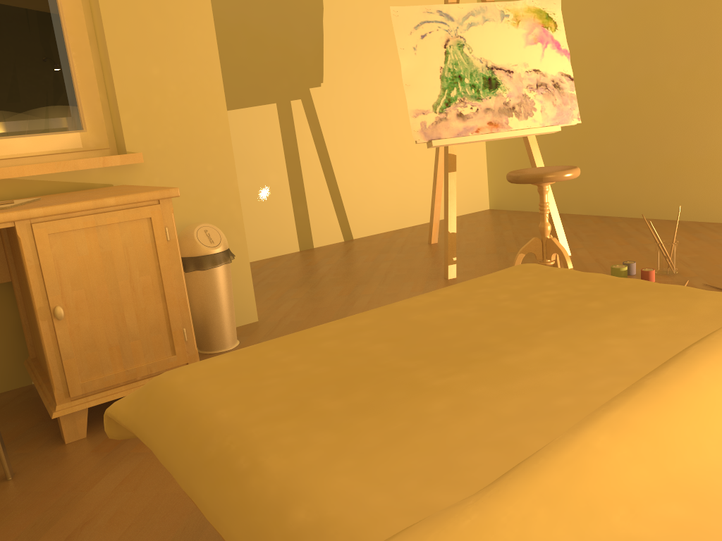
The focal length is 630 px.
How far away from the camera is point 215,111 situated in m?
2.74

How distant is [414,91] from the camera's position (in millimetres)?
3267

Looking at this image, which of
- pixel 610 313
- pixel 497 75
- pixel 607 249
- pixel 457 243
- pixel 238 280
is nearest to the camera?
pixel 610 313

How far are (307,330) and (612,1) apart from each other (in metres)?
4.04

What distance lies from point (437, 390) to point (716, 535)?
17.6 inches

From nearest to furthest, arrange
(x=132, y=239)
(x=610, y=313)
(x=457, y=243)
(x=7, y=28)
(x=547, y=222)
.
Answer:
(x=610, y=313) → (x=132, y=239) → (x=7, y=28) → (x=547, y=222) → (x=457, y=243)

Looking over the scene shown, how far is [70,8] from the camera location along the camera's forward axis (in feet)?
8.14

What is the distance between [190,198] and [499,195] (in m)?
3.51

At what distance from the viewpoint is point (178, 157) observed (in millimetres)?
2671

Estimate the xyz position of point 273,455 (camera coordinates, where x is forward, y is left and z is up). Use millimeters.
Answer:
(839, 117, -248)

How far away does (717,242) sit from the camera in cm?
354

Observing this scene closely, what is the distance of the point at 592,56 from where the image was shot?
4.55 meters

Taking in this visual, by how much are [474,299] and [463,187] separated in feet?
13.7

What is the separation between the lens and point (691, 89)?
13.2ft

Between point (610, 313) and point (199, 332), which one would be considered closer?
point (610, 313)

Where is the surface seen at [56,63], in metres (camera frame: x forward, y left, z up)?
(2.50, 1.22, 0.83)

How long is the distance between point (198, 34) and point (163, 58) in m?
0.19

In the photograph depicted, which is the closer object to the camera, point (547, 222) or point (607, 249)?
point (547, 222)

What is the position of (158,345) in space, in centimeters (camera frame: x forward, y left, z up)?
(203, 66, -24)

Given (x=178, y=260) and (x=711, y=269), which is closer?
(x=178, y=260)

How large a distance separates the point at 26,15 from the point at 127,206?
110cm

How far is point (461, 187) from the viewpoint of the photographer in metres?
5.50

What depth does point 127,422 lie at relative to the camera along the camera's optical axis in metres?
1.16
